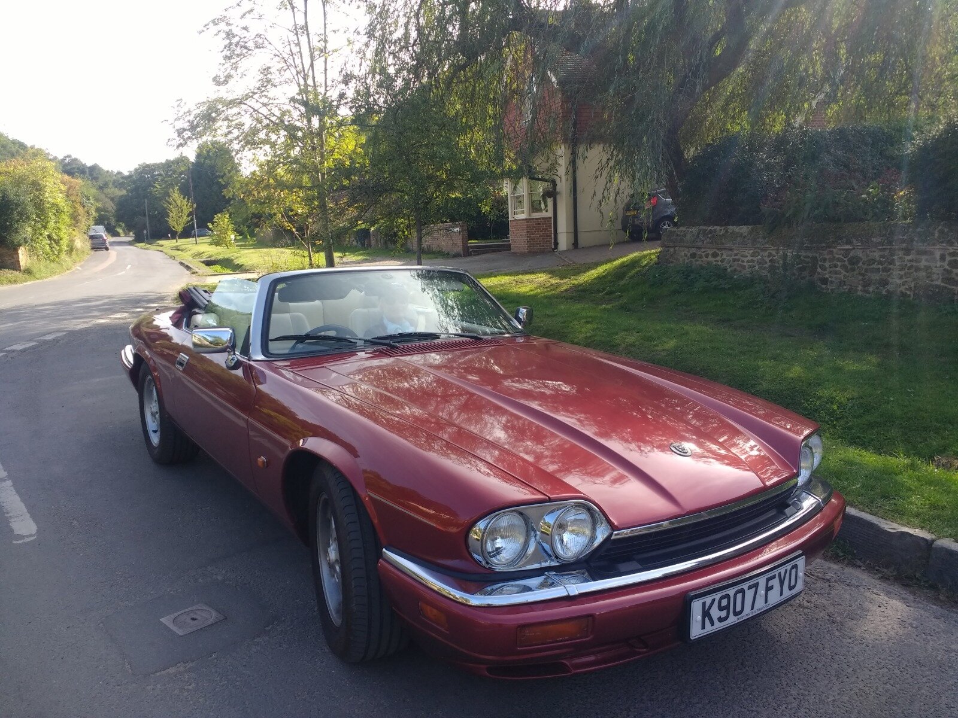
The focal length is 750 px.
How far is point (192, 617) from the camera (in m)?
3.145
